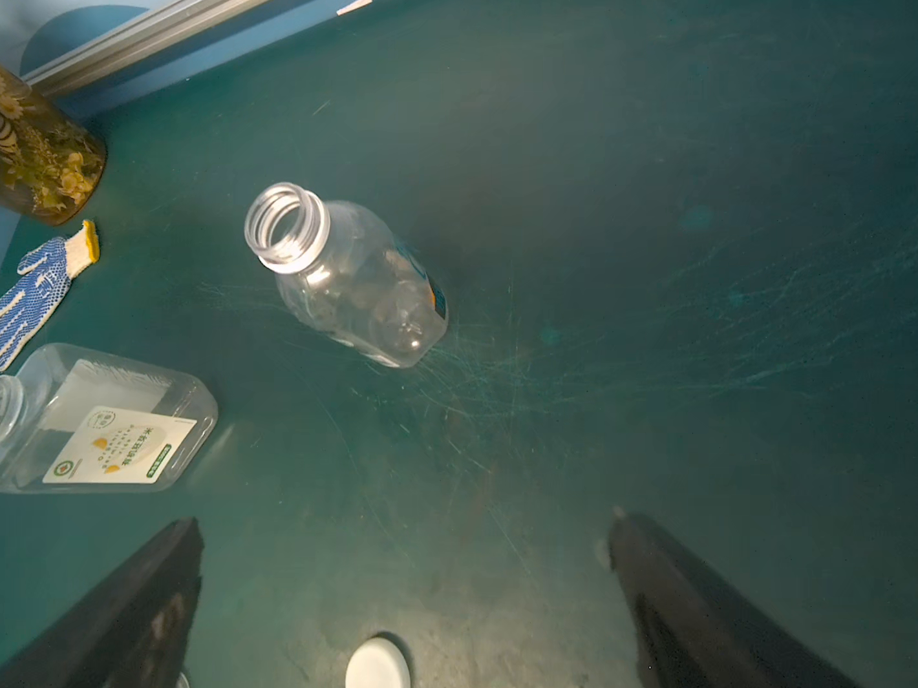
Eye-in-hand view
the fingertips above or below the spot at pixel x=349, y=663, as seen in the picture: above
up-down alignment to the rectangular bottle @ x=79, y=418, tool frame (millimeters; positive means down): 113
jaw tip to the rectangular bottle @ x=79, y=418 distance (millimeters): 300
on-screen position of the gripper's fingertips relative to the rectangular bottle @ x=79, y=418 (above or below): below
